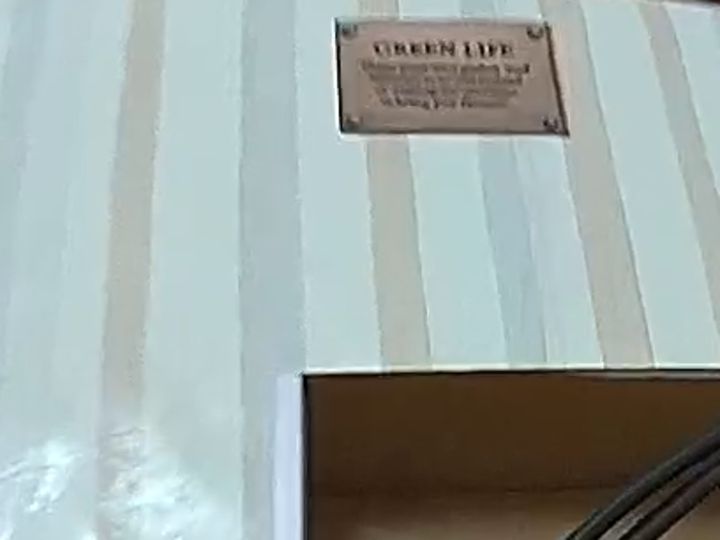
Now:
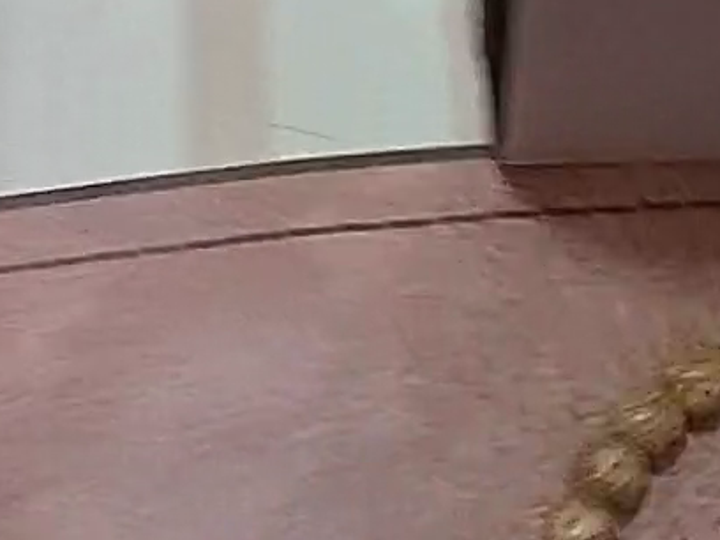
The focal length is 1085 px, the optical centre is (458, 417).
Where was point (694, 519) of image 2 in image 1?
out of view
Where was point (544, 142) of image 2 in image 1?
out of view
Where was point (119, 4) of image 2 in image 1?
out of view
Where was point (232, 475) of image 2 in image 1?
out of view
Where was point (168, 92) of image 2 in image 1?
out of view
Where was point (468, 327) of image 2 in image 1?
out of view
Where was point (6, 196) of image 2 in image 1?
out of view
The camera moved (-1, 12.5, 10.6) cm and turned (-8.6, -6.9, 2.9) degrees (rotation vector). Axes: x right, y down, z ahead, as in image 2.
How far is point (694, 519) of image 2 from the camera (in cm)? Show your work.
Same point in image 1: out of view, so can't triangulate
Estimated depth ≈ 13.8 cm
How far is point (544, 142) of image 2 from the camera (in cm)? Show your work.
Same point in image 1: out of view, so can't triangulate
Estimated depth ≈ 14.2 cm
